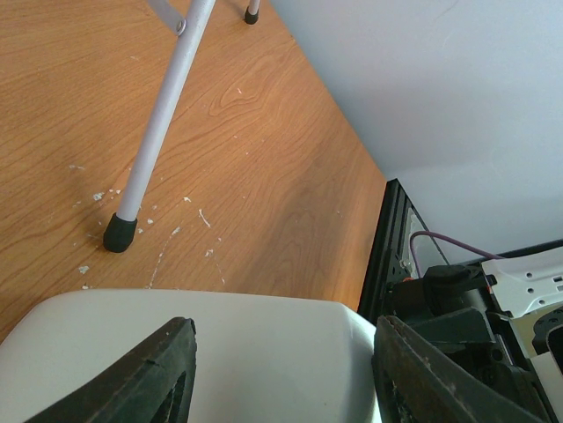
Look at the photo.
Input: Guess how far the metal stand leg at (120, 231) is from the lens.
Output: 9.4 inches
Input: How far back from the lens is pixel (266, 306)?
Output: 4.4 inches
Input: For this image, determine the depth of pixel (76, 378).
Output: 5.3 inches
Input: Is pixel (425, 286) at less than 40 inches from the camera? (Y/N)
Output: Y
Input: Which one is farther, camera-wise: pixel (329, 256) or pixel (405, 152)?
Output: pixel (405, 152)
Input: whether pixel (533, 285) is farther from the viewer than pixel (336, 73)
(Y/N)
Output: N
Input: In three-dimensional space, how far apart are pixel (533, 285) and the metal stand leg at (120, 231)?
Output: 17.2 inches
